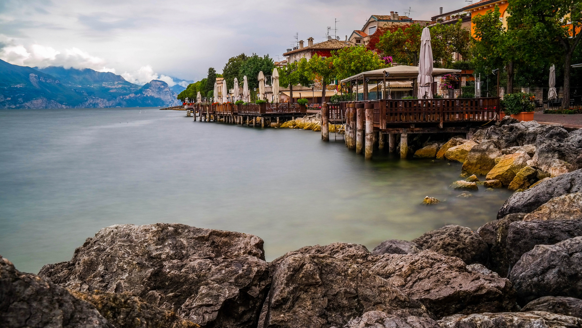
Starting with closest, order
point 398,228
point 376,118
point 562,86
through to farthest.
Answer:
point 398,228 → point 376,118 → point 562,86

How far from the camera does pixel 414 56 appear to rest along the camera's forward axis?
40875mm

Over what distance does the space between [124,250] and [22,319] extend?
214cm

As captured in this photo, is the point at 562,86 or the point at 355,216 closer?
the point at 355,216

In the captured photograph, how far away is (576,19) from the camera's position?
24.6 m

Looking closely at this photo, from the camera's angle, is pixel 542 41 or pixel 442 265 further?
pixel 542 41

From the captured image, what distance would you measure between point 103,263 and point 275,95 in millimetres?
48043

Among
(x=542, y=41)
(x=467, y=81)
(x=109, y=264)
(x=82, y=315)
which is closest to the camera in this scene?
(x=82, y=315)

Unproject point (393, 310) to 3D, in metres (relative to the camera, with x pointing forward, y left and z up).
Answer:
(3.41, -0.77, -1.10)

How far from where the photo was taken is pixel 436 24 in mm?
41625

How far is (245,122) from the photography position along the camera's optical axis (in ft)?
174

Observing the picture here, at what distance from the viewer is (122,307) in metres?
2.92

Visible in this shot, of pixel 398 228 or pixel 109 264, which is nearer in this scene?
pixel 109 264

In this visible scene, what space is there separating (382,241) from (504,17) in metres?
42.6

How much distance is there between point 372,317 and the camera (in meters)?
2.98

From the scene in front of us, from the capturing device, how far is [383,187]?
13.8m

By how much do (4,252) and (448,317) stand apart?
8.62m

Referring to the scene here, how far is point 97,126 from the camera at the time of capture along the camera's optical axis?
61.4 meters

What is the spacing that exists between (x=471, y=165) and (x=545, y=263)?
34.1 feet

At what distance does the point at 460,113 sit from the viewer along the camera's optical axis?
17.6 meters

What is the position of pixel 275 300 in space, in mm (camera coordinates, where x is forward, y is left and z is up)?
(3420, 119, -1028)

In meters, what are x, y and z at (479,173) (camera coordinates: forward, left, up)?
(14.13, -5.89, -0.30)

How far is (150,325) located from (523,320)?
250 cm
